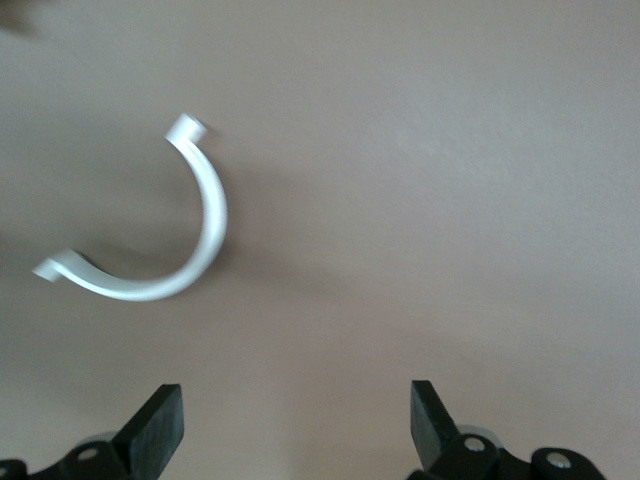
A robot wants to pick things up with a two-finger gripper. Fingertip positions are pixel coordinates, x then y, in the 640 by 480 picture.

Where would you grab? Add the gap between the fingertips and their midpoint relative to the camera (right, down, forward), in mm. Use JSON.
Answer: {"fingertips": [[174, 258], [202, 285]], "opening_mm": 35, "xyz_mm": [-124, 25, 358]}

